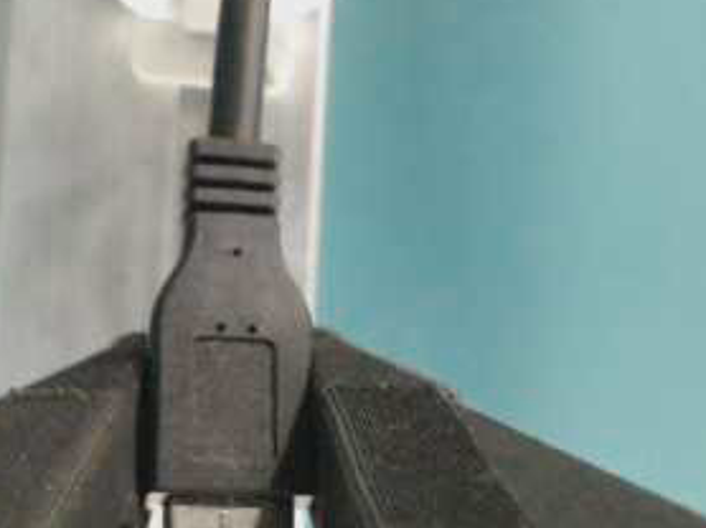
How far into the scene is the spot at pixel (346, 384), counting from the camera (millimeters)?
137
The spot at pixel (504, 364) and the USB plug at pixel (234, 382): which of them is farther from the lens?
spot at pixel (504, 364)
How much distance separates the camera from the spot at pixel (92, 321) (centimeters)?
19.8
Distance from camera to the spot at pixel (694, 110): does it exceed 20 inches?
no
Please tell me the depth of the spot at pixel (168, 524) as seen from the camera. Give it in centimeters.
15.0
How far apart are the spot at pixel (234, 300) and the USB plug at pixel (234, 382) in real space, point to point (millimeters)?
8
